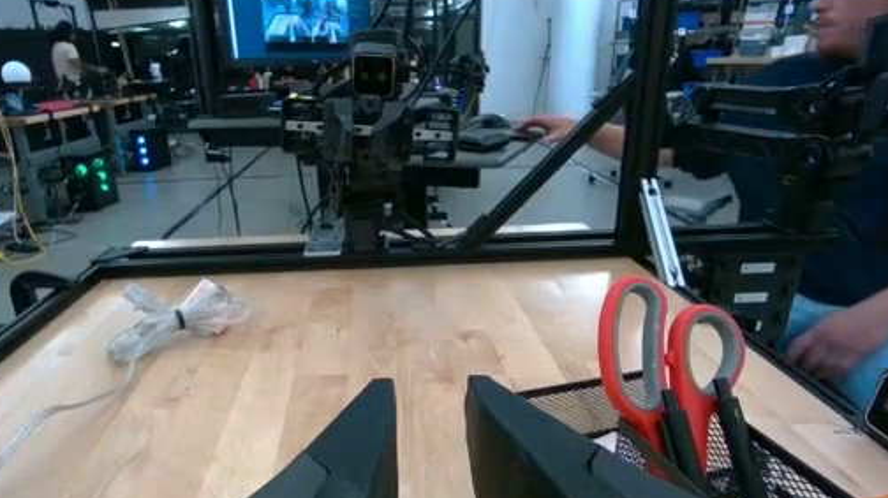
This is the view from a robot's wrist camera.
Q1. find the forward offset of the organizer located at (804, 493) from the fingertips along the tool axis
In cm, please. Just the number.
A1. 19.1

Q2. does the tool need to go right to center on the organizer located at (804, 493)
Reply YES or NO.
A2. YES.

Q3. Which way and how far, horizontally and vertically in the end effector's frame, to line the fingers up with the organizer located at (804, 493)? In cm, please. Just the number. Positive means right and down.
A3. [25.7, 17.9]

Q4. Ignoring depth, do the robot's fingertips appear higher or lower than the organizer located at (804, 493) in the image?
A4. Higher.

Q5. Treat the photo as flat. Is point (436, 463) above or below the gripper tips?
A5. Below.

